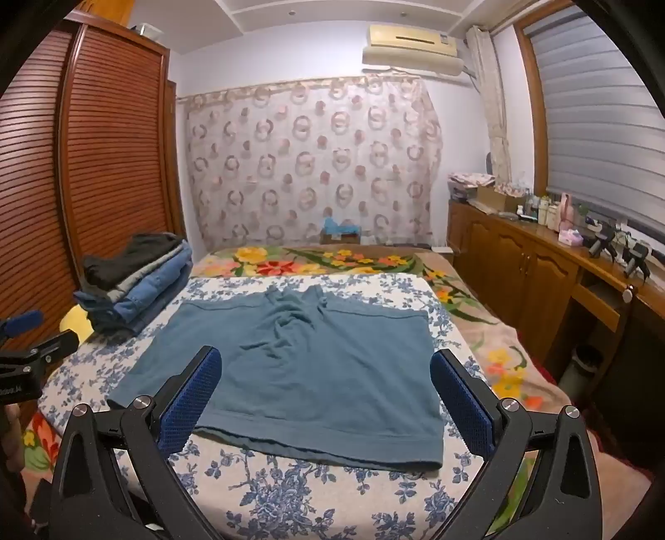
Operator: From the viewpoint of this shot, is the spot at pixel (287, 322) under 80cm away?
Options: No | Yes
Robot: Yes
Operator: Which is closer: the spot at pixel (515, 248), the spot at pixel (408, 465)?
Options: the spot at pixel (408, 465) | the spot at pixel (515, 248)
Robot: the spot at pixel (408, 465)
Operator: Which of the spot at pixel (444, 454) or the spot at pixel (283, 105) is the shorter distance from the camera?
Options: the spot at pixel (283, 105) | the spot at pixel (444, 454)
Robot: the spot at pixel (444, 454)
